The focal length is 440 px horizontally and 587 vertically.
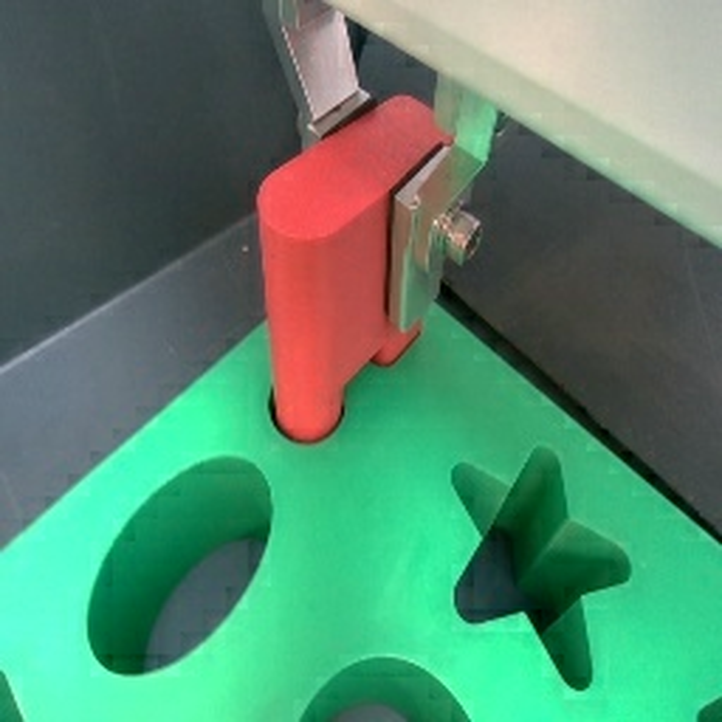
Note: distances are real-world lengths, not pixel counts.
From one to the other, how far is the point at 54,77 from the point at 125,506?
162mm

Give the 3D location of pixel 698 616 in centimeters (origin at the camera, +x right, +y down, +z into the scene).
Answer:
(10.1, 5.6, 12.8)

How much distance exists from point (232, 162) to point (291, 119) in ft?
0.156

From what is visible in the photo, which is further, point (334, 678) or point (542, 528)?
point (542, 528)

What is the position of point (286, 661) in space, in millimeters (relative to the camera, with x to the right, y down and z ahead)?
(-18, 60, 115)

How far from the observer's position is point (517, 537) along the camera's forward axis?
7.05 inches

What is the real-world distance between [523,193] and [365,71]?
0.409 feet

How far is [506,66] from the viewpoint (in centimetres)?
7.1

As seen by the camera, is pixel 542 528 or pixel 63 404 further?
pixel 63 404

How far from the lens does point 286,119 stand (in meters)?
0.287

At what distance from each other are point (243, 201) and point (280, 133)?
41 millimetres

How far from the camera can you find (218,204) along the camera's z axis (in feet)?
0.899

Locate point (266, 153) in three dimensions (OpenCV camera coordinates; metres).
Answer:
(-0.056, -0.101, 0.285)

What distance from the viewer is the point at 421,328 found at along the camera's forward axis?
0.175 meters

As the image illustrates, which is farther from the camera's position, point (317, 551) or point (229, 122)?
point (229, 122)

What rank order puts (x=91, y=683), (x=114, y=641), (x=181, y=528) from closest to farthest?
(x=91, y=683) < (x=114, y=641) < (x=181, y=528)

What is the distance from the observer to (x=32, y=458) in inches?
7.62

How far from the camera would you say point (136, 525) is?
13.5 centimetres

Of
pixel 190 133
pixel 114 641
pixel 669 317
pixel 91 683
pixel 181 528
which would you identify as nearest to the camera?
pixel 91 683

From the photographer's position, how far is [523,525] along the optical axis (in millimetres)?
174

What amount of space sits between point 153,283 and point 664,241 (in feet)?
0.862

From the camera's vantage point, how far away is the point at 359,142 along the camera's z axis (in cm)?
11.9

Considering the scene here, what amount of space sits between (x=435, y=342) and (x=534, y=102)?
106mm
